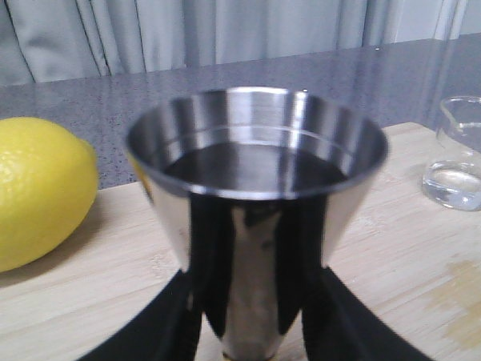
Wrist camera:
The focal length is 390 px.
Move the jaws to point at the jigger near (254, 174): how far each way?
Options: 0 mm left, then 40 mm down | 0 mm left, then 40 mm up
0 mm left, then 40 mm up
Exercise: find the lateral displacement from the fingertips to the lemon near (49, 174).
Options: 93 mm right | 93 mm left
93 mm left
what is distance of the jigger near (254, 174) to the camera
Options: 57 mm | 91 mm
91 mm
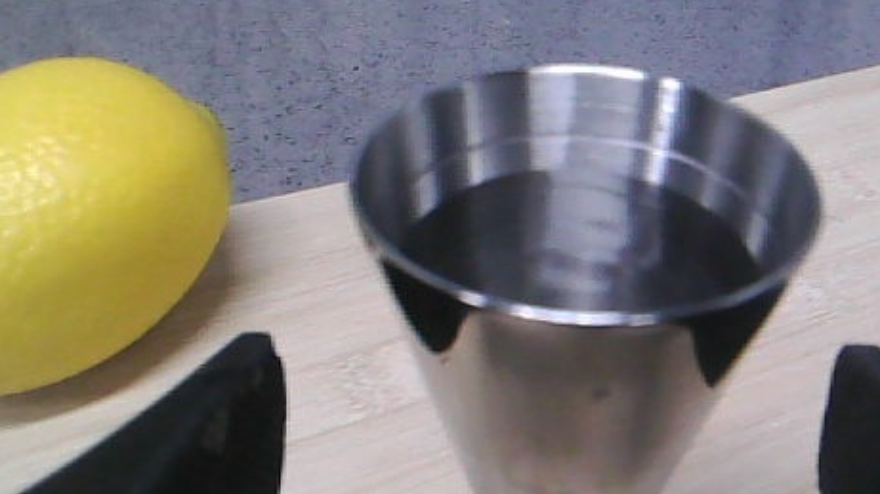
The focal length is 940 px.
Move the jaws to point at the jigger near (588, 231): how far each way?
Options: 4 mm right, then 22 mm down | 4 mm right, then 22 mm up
4 mm right, then 22 mm up
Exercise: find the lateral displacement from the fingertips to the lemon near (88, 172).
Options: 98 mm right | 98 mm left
98 mm left
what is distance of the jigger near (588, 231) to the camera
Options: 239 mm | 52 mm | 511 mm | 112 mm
112 mm
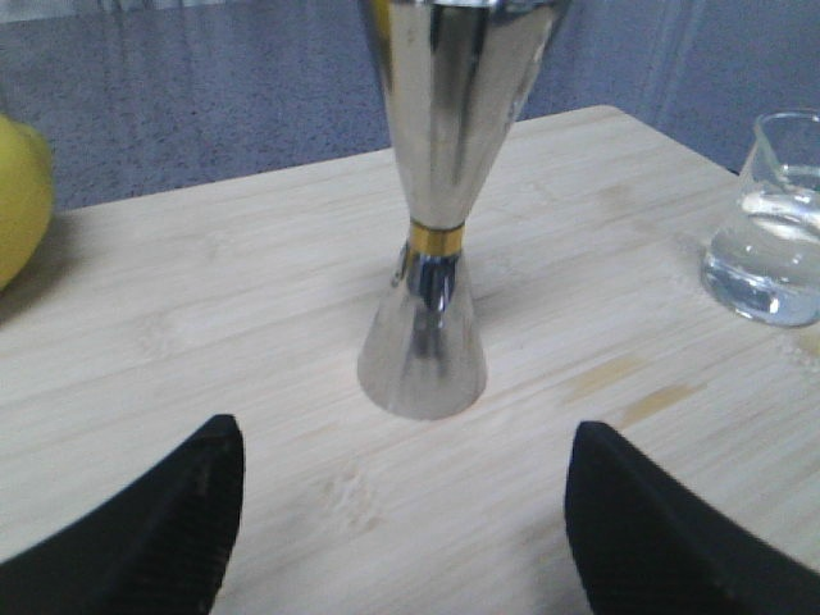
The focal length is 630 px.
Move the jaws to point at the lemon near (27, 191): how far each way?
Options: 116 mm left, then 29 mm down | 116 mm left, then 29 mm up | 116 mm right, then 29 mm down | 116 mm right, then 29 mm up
116 mm left, then 29 mm up
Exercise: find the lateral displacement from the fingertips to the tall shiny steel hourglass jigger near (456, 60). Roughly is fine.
10 mm right
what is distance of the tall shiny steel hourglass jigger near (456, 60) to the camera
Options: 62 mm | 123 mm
123 mm
